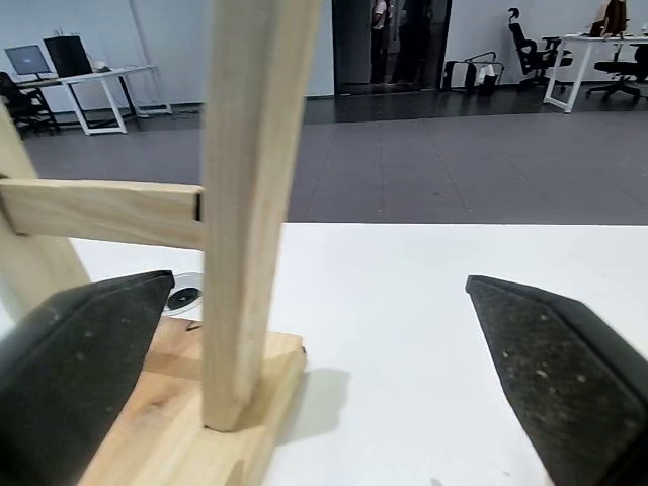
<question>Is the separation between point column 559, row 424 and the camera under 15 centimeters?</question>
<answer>Yes</answer>
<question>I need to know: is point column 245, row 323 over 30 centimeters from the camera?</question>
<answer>No</answer>
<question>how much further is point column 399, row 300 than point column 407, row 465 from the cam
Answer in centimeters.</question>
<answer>10.8 centimeters</answer>
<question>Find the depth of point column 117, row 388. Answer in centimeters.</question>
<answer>7.1 centimeters</answer>
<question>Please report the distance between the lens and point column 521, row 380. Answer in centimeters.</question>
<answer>7.2 centimeters</answer>
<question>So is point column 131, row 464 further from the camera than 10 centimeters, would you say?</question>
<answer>Yes</answer>
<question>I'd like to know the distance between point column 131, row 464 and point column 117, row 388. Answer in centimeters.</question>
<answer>11.9 centimeters</answer>
